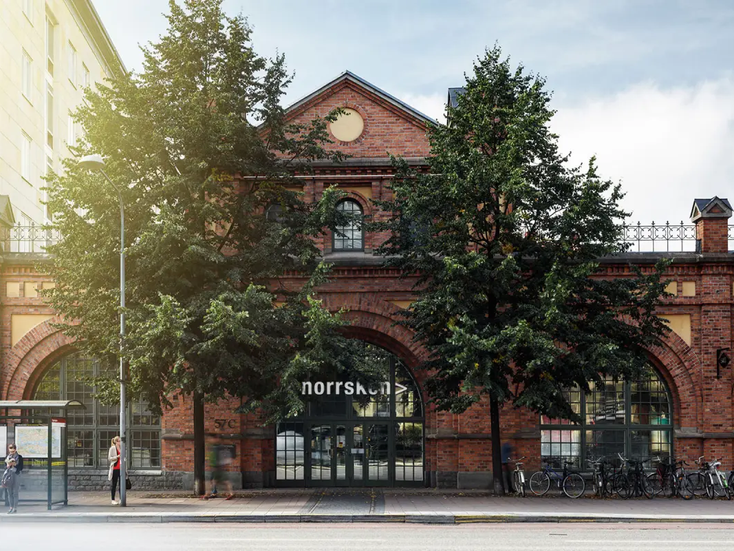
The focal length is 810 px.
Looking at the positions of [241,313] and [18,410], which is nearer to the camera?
[241,313]

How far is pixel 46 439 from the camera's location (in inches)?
771

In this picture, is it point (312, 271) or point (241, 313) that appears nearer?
point (241, 313)

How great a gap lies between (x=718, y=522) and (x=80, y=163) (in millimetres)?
16006

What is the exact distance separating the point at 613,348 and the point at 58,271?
1409 cm

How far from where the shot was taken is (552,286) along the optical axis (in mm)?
19044

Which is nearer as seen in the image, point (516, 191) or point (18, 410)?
point (516, 191)

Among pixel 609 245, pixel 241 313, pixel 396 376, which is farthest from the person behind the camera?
pixel 396 376

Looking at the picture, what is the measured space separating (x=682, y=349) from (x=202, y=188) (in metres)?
14.4

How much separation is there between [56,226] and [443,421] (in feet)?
39.0

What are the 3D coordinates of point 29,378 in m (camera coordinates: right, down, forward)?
(-9.78, 2.98, 23.25)

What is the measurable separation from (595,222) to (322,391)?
9426 mm

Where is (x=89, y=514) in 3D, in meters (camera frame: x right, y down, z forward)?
(-6.13, 5.27, 17.70)

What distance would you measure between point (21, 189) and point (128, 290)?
51.5ft

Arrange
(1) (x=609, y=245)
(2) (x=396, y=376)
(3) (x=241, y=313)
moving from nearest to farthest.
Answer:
(3) (x=241, y=313) → (1) (x=609, y=245) → (2) (x=396, y=376)

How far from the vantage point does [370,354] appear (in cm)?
2429

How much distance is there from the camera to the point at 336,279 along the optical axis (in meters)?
23.7

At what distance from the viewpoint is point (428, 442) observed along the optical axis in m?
23.9

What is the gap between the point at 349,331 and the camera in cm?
2417

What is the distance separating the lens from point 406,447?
24133 mm

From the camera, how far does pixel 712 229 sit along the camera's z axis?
939 inches

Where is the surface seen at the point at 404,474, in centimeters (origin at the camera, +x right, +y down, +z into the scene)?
(112, 593, 2404)

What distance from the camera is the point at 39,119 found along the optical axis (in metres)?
35.9
